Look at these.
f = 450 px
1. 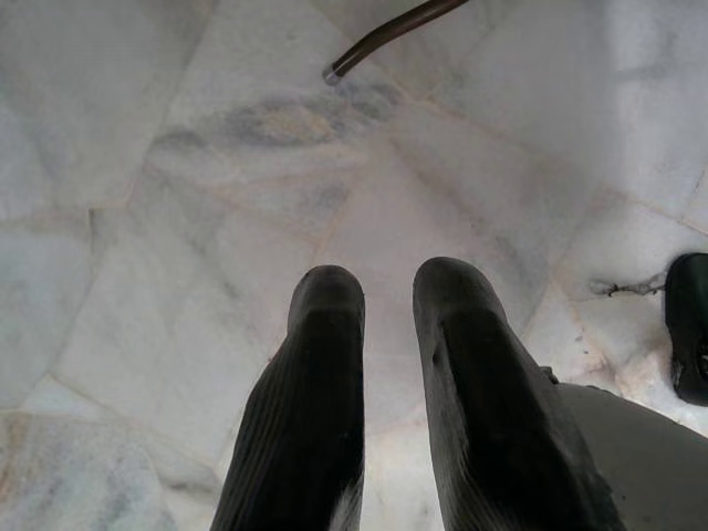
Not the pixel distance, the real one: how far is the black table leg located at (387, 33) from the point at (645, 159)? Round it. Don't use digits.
Thirty-eight centimetres.
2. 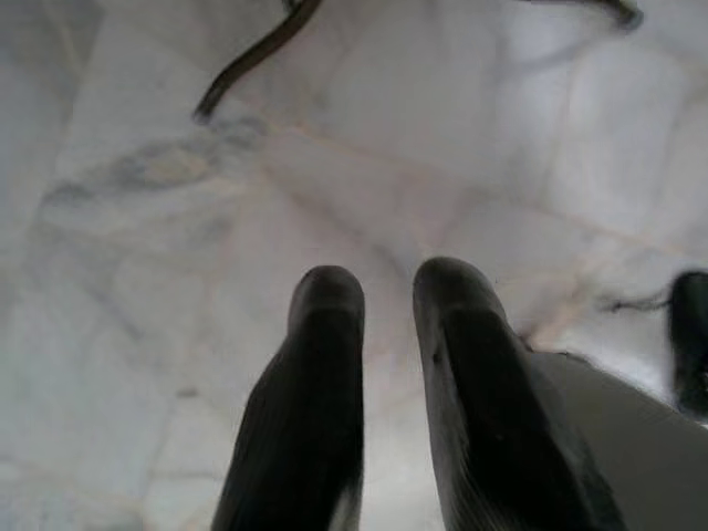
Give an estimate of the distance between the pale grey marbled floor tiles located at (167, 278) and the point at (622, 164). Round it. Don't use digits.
Sixty-six centimetres.
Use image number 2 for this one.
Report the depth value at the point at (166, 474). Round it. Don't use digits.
Sixty-eight centimetres.
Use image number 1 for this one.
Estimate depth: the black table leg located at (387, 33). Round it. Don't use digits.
Sixty-two centimetres.
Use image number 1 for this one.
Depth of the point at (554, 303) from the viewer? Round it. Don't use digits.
Sixty-one centimetres.
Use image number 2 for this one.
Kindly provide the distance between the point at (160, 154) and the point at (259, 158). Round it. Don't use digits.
Sixteen centimetres.
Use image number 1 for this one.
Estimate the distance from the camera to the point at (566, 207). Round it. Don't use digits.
Sixty centimetres.
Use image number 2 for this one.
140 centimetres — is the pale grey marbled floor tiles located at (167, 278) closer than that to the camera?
Yep.
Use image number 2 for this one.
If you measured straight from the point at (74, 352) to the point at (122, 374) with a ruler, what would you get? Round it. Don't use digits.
Nine centimetres.
